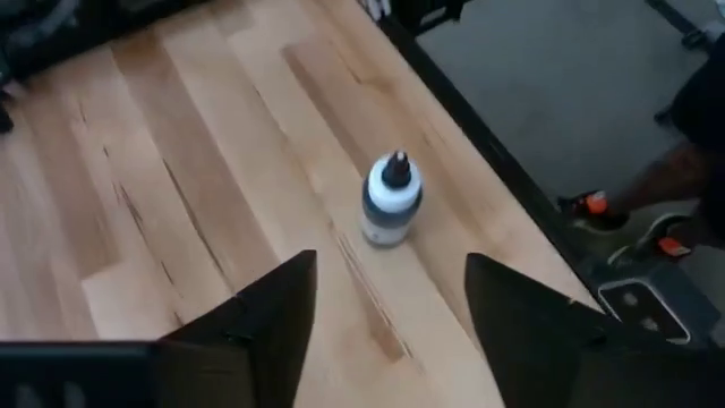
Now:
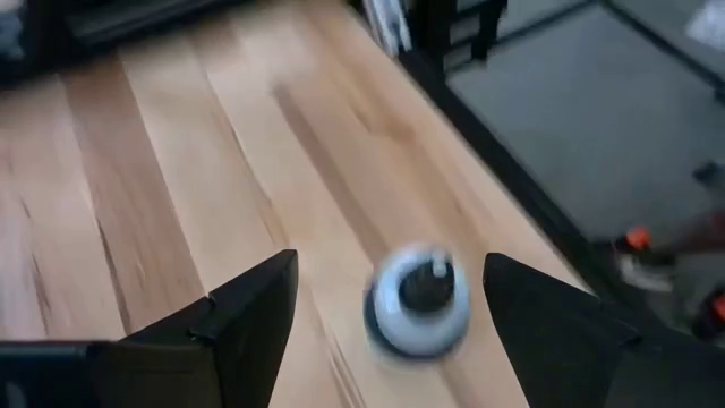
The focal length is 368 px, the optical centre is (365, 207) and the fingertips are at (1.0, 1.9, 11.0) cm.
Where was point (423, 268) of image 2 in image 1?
[393, 158]
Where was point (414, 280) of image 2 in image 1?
[391, 167]
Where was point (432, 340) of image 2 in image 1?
[403, 201]
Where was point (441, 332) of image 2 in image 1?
[407, 196]
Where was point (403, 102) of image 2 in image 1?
[385, 60]
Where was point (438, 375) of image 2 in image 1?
[413, 252]
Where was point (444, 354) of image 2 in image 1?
[413, 220]
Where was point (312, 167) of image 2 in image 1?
[316, 110]
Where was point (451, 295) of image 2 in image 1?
[411, 174]
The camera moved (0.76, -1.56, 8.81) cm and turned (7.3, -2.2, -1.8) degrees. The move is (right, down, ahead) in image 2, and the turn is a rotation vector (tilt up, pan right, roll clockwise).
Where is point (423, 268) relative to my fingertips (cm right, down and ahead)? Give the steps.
Same point in image 1: (393, 158)
Lens distortion: small
With the camera's turn undone = (393, 158) rotated by (-7.3, 2.2, 1.8) degrees = (408, 206)
Parallax in y = 206 - 268 = -62 px
Pixels from centre = 206 - 207 = -1 px
Depth = (focal length * move down - pixels from centre * move ahead) / parallax = (368 * (-1.56) - (-1) * 8.81) / (-62) = (-574.08 - (-8.81)) / (-62) = -565.27 / (-62) = 9.1 cm
Right of the camera = (x - centre x) * depth / focal length = (423 - 365) * 9.1 / 368 = 1.4 cm
Down from the camera = (y - centre y) * depth / focal length = (268 - 207) * 9.1 / 368 = 1.5 cm
From the fingertips = (right, down, depth) - fingertips = (1.4, 1.5, 9.1) - (1.0, 1.9, 11.0) = (0.4, -0.4, -1.9) cm
Between the fingers? yes
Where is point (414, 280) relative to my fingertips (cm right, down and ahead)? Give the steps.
Same point in image 1: (391, 167)
Lens distortion: small
With the camera's turn undone = (391, 167) rotated by (-7.3, 2.2, 1.8) degrees = (406, 215)
Parallax in y = 215 - 280 = -65 px
Pixels from centre = 215 - 207 = 8 px
Depth = (focal length * move down - pixels from centre * move ahead) / parallax = (368 * (-1.56) - 8 * 8.81) / (-65) = (-574.08 - 70.48) / (-65) = -644.56 / (-65) = 9.9 cm
Right of the camera = (x - centre x) * depth / focal length = (414 - 365) * 9.9 / 368 = 1.3 cm
Down from the camera = (y - centre y) * depth / focal length = (280 - 207) * 9.9 / 368 = 2.0 cm
From the fingertips = (right, down, depth) - fingertips = (1.3, 2.0, 9.9) - (1.0, 1.9, 11.0) = (0.3, 0.1, -1.1) cm
Between the fingers? yes
